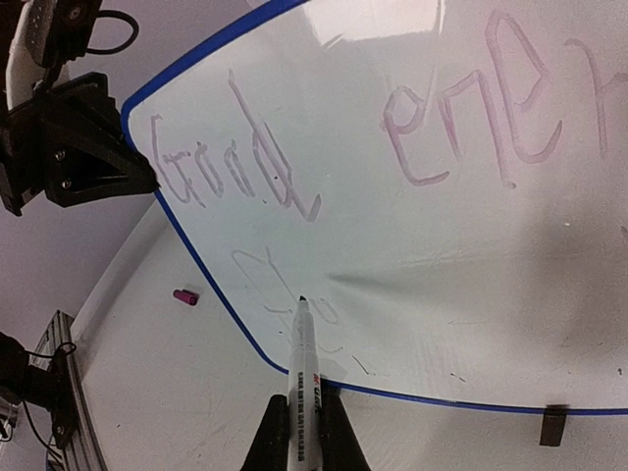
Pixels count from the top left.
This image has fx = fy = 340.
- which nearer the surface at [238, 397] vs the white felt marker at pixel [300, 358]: the white felt marker at pixel [300, 358]
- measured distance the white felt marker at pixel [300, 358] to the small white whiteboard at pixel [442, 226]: 67 millimetres
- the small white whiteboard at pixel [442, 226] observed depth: 112 millimetres
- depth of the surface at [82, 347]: 478 millimetres
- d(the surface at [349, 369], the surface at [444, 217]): 128 millimetres
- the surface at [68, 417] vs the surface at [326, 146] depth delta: 249 millimetres
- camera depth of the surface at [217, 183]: 153 millimetres
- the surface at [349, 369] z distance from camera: 199 millimetres
